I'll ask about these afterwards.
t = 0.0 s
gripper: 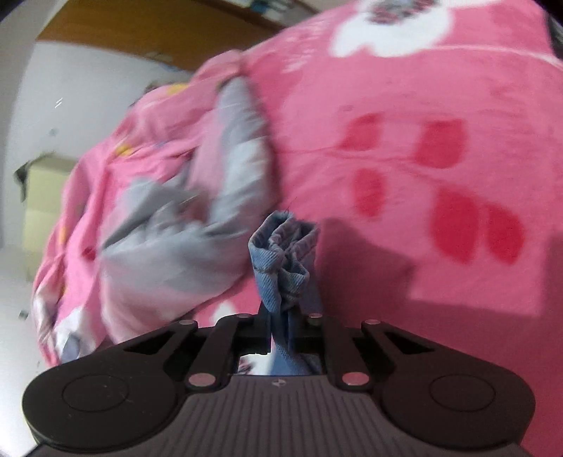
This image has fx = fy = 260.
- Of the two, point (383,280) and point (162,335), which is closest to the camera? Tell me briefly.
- Looks like point (162,335).
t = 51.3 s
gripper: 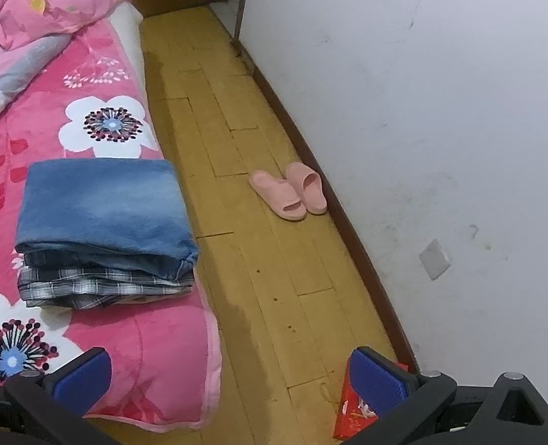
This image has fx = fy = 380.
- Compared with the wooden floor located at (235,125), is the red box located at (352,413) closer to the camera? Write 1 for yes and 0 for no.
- 1
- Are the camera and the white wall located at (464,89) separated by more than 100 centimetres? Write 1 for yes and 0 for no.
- 0
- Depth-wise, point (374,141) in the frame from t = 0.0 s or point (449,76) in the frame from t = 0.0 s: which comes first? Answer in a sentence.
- That would be point (449,76) in the frame from t = 0.0 s.
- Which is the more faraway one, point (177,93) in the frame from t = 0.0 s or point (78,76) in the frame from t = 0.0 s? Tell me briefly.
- Probably point (78,76) in the frame from t = 0.0 s.
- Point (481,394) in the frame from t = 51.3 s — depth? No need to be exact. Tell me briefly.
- Maybe 8 centimetres.
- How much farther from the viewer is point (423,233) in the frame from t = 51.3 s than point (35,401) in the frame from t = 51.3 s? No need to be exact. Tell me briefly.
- Just about 92 centimetres.
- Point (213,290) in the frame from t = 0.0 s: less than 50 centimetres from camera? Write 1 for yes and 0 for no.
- 1
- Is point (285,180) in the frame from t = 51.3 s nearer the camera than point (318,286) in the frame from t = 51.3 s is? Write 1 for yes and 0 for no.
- 0
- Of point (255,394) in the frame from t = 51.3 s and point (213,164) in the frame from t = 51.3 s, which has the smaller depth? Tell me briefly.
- point (255,394) in the frame from t = 51.3 s
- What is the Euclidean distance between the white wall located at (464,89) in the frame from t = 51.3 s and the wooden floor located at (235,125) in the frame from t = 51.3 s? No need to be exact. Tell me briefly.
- Around 105 centimetres, point to point.
